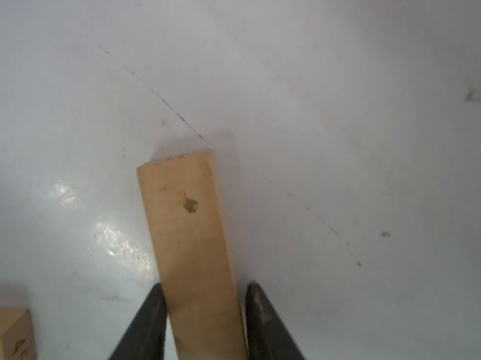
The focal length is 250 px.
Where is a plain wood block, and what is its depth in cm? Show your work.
Location: (177, 180)
Opposite edges: (159, 274), (230, 262)
Apparent size = sqrt((230 - 159)^2 + (274 - 262)^2) = 72 px
Actual size ≈ 2.3 cm
Distance from the camera = focal length * actual size / apparent size = 250 * 2.3 / 72 = 8.0 cm
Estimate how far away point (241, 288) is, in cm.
9.9
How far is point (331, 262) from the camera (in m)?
0.10
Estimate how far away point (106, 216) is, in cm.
9.8
